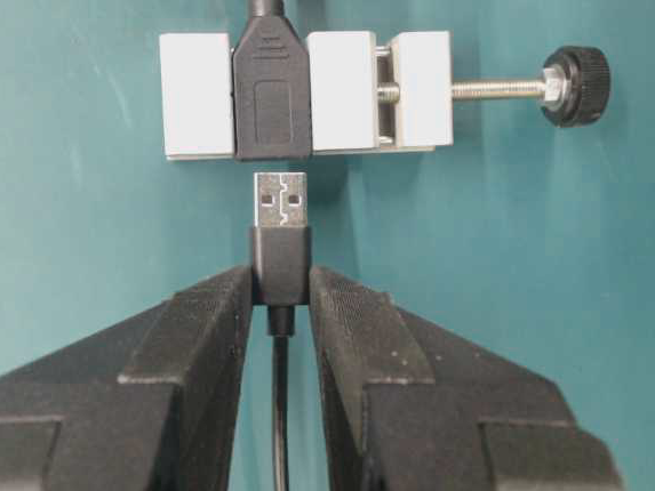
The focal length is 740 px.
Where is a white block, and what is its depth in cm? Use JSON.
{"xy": [198, 98], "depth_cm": 16.2}
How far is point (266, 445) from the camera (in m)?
0.191
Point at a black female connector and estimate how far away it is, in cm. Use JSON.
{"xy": [272, 98], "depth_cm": 16.5}
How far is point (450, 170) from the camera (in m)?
0.190
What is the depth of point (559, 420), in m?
0.082
